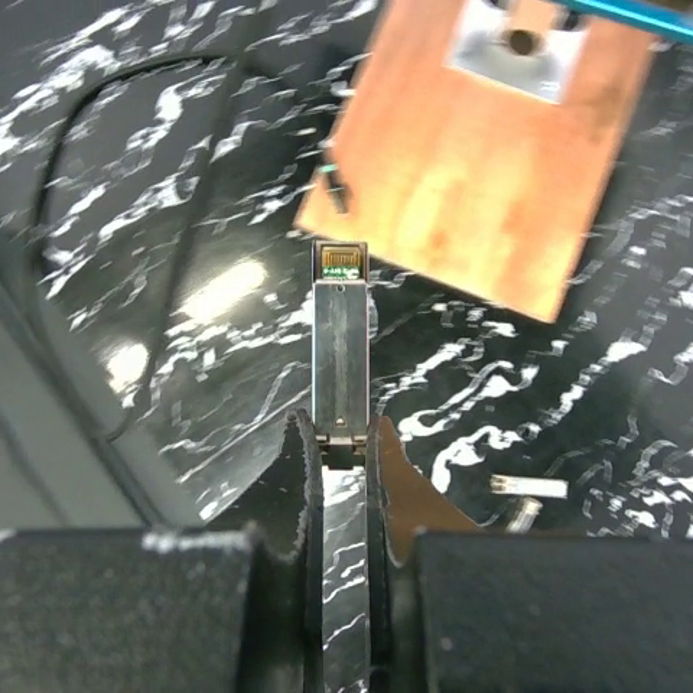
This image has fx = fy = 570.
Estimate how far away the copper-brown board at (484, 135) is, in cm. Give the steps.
Real size ≈ 22.2 cm
Endpoints: (356, 86), (605, 181)
Size in pixels = √((605 - 356)² + (181 - 86)²) = 267 px
Depth = focal length × real size / size in pixels = 570 × 22.2 / 267 = 47.4 cm
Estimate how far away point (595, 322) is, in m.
0.466
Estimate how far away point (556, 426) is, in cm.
46.0
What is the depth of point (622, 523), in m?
0.453
